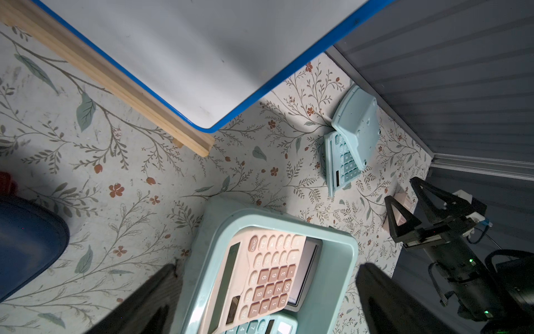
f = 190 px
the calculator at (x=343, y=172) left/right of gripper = right
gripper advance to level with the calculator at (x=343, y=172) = 30 cm
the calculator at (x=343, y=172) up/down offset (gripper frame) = down 11 cm
